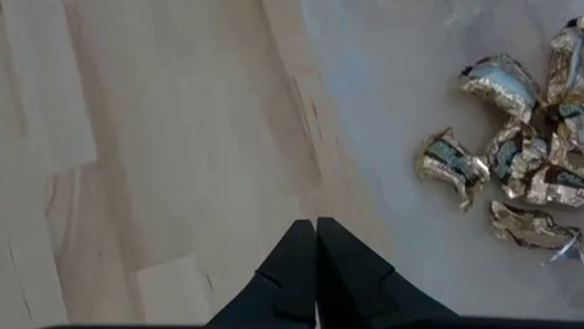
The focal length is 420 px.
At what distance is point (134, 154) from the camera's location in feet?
0.905

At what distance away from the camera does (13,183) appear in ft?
0.907

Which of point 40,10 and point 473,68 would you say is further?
point 40,10

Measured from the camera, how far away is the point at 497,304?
25.5 centimetres

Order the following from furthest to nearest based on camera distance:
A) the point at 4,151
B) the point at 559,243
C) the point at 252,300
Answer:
the point at 4,151
the point at 559,243
the point at 252,300

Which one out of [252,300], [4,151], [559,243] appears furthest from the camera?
[4,151]

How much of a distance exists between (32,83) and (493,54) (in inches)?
12.48

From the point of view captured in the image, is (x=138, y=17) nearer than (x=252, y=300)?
No

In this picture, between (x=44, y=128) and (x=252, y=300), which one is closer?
(x=252, y=300)

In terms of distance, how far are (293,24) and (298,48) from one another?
17mm

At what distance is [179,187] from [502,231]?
20.4 cm

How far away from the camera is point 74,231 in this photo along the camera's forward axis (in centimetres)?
27.0

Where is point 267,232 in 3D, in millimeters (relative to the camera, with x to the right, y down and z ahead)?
(-16, 43, 266)

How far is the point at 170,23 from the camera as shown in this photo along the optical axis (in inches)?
11.32

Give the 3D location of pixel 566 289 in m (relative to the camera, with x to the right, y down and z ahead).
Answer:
(0.162, 0.074, 0.254)

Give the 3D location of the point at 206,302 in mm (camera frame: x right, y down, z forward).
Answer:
(-55, 88, 261)

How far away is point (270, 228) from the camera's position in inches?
10.47

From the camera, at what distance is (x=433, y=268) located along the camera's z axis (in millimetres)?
259

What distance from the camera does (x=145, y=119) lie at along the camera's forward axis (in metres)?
0.279

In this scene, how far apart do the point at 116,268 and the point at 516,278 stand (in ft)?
0.819

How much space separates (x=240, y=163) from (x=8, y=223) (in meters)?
0.167

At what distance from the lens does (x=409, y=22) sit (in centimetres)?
28.1

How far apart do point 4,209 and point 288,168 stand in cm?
19.9
